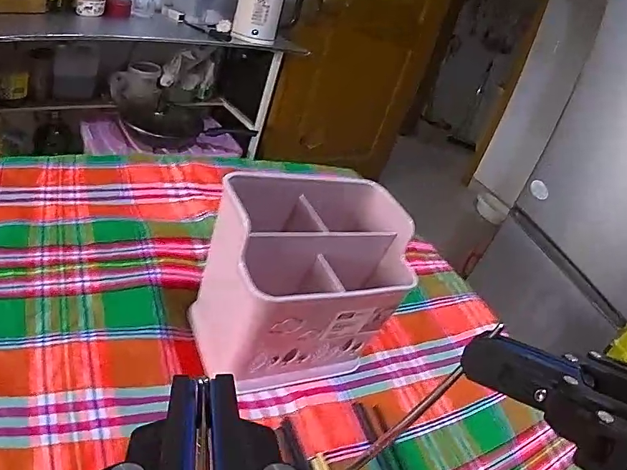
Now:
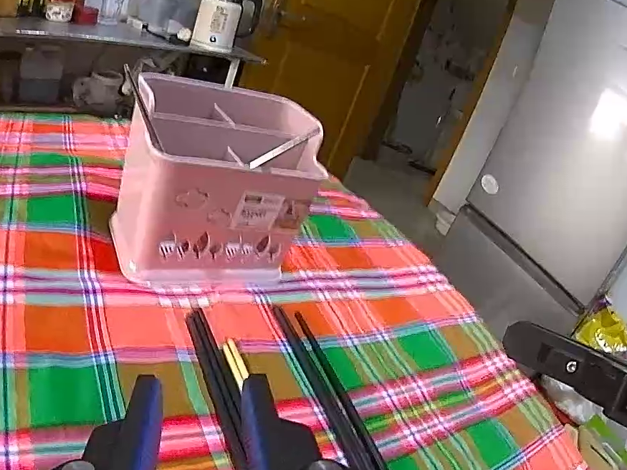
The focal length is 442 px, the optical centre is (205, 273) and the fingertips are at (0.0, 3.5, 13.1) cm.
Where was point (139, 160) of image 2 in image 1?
[226, 269]
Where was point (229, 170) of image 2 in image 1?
[326, 299]
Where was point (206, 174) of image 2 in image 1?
[304, 306]
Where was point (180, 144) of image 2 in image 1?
[274, 261]
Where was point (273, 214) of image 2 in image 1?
[362, 322]
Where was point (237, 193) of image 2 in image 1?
[331, 314]
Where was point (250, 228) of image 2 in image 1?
[338, 336]
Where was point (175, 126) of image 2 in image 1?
[268, 243]
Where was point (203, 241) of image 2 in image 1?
[293, 353]
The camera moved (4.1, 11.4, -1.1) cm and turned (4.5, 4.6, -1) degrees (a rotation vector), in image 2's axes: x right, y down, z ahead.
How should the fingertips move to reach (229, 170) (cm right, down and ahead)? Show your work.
In image 1: (326, 299)
Lens distortion: small
Corrected for the turn = (326, 299) rotated by (-4.5, -4.6, 1) degrees = (289, 335)
Parallax in y = 335 - 170 = 165 px
Pixels from centre = 335 - 273 = 62 px
Depth = (focal length * move down - pixels from centre * move ahead) / parallax = (442 * 11.4 - 62 * (-1.1)) / 165 = (5038.8 - (-68.2)) / 165 = 5107 / 165 = 31.0 cm
Right of the camera: about 1.7 cm
Down from the camera: about -7.4 cm
Offset = (right, down, depth) - fingertips = (1.7, -7.4, 31.0) - (0.0, 3.5, 13.1) = (1.7, -10.9, 17.9) cm
Between the fingers? no
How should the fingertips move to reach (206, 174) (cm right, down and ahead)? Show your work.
In image 1: (304, 306)
Lens distortion: small
Corrected for the turn = (304, 306) rotated by (-4.5, -4.6, 1) degrees = (267, 342)
Parallax in y = 342 - 174 = 168 px
Pixels from centre = 342 - 273 = 69 px
Depth = (focal length * move down - pixels from centre * move ahead) / parallax = (442 * 11.4 - 69 * (-1.1)) / 168 = (5038.8 - (-75.9)) / 168 = 5114.7 / 168 = 30.4 cm
Right of the camera = (x - centre x) * depth / focal length = (206 - 205) * 30.4 / 442 = 0.1 cm
Down from the camera = (y - centre y) * depth / focal length = (174 - 273) * 30.4 / 442 = -6.8 cm
Offset = (right, down, depth) - fingertips = (0.1, -6.8, 30.4) - (0.0, 3.5, 13.1) = (0.1, -10.3, 17.3) cm
Between the fingers? no
